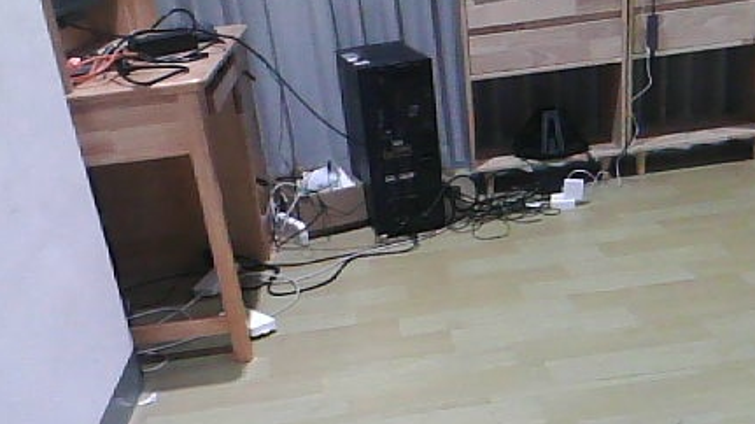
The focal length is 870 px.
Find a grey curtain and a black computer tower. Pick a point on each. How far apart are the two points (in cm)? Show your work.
Grey curtain: at (307, 4), depth ≈ 335.8 cm
Black computer tower: at (388, 134), depth ≈ 287.6 cm
Difference in the image plane ≈ 68.4 cm
Depth difference = 335.8 − 287.6 = 48.2 cm
Distance = √(difference in the image plane² + depth difference²) = √(68.4² + 48.2²) = 83.7 cm
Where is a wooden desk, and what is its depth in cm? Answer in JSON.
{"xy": [160, 116], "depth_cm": 200.3}
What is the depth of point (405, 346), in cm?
225.5
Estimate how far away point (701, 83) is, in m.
3.582
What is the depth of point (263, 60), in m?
3.418
